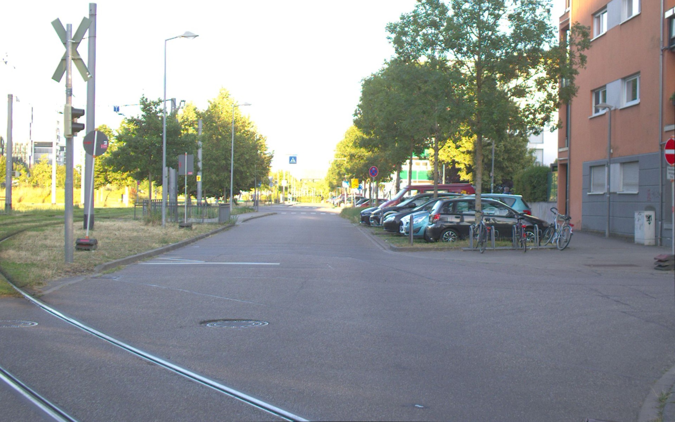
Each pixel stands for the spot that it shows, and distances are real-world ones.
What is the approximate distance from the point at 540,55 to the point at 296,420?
2607 centimetres

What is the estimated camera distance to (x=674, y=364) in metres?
11.5

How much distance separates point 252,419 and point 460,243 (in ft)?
87.4

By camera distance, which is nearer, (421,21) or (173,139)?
(421,21)

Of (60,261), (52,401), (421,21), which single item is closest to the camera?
(52,401)

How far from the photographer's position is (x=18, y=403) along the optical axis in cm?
842

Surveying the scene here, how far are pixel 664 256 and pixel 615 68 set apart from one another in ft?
45.9

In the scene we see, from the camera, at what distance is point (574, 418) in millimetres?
8541

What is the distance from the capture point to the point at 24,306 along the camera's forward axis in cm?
1494

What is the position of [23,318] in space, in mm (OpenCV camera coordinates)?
(-3569, 1274, 13781)

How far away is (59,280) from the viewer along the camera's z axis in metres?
18.6

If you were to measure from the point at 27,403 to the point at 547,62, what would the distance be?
2595cm

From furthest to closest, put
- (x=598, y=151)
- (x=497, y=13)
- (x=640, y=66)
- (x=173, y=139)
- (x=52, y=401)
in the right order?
1. (x=173, y=139)
2. (x=598, y=151)
3. (x=640, y=66)
4. (x=497, y=13)
5. (x=52, y=401)

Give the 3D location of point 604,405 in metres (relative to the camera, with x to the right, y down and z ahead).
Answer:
(2.04, 1.50, 9.13)

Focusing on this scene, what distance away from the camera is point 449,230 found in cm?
3690

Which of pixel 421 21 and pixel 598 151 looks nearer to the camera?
pixel 421 21

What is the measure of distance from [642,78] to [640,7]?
2.40 metres

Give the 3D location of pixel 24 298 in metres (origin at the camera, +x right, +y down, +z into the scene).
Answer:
(-4.19, 1.23, 16.24)

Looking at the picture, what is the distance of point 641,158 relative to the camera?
3882 cm

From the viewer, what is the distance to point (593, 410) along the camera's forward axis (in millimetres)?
9010

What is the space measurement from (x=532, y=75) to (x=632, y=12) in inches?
351

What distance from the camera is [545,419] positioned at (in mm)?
8451
